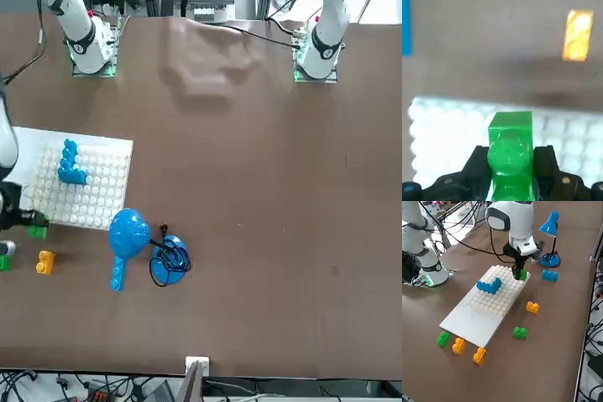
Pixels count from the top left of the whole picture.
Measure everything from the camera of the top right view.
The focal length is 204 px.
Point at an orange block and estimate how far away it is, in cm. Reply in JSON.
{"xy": [578, 34], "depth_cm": 26.0}
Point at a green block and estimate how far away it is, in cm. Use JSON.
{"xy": [511, 160], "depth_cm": 11.4}
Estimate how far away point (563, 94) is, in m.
0.328
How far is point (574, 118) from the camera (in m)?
0.306
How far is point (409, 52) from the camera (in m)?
0.333
